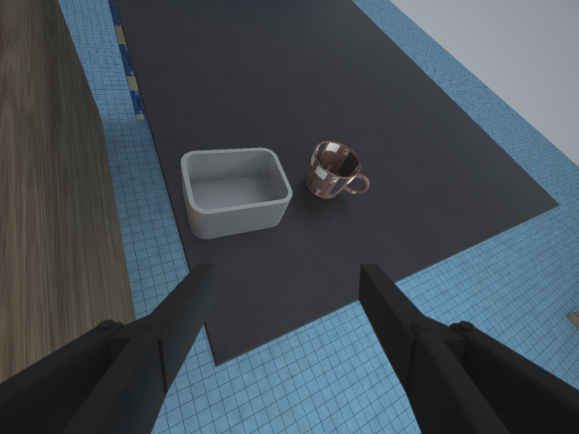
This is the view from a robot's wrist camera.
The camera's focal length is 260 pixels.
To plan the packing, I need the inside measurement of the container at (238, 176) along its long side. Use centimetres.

14

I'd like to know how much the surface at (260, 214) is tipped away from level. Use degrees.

90

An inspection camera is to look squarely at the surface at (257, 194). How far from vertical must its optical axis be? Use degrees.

0

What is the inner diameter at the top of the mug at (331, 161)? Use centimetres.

9

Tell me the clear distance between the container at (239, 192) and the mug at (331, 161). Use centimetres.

7

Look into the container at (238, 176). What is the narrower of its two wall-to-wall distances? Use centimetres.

10

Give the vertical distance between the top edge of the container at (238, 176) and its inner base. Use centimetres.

7

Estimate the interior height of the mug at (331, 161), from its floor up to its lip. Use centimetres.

7

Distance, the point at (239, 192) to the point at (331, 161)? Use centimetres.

21

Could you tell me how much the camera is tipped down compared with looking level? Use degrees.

54

